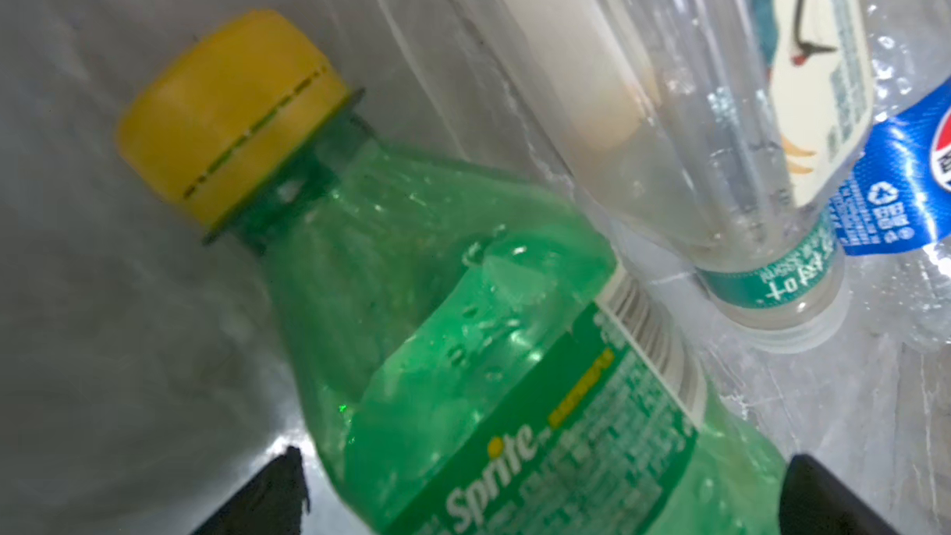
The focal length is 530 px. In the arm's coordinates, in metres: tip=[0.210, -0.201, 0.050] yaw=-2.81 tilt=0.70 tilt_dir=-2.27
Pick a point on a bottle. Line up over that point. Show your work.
Bottle: pixel (529, 440)
Where the gripper would land: (534, 496)
Error right in the picture ≈ -0.009 m
Error up in the picture ≈ 0.019 m
Picture right, in the arm's axes = (cos(yaw), sin(yaw)) = (cos(-2.81), sin(-2.81)) = (-0.946, -0.326)
Picture up, in the arm's axes = (-sin(yaw), cos(yaw)) = (0.326, -0.946)
Move = error right × picture right + error up × picture up = -0.009 × (-0.946, -0.326) + 0.019 × (0.326, -0.946) = (0.015, -0.015) m
Goal = tip + move = (0.210, -0.201) + (0.015, -0.015) = (0.225, -0.216) m
Distance to move = √(0.015² + (-0.015)²) = 0.021 m
Lined up to begin with (within 0.02 m)? 0.021 ≥ 0.02, so no
